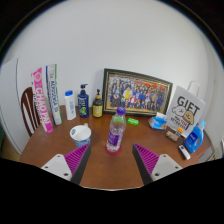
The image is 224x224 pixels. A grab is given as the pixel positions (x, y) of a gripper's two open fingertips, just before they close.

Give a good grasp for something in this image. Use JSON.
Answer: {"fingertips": [[113, 115], [127, 117]]}

